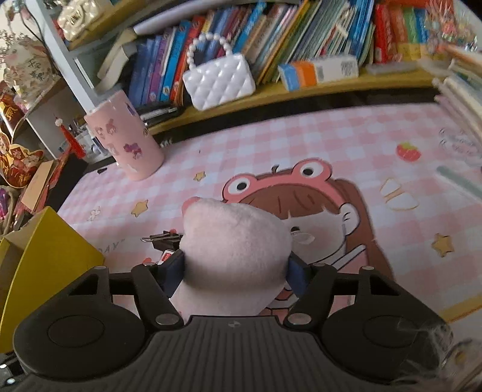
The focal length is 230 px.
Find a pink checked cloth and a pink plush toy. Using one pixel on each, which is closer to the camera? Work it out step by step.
Pink checked cloth: pixel (358, 140), depth ≈ 27.8 cm
Pink plush toy: pixel (236, 248), depth ≈ 11.2 cm
Depths: 11.2 < 27.8
Closer to the camera: pink plush toy
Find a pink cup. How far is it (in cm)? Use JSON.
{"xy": [114, 121], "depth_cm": 32.7}
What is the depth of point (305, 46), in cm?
34.5
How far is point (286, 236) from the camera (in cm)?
12.5
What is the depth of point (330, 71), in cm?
33.2
